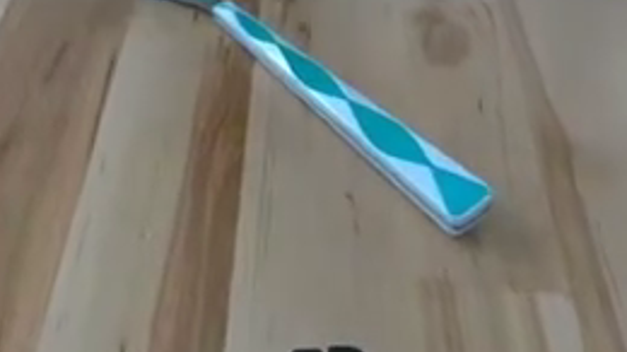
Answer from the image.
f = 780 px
the blue-handled knife @ (293, 68) depth (from camera) (cm)	25.1
the spot at pixel (141, 210) z-depth (cm)	21.1
closer: the spot at pixel (531, 80) or the spot at pixel (305, 314)	spot at pixel (305, 314)
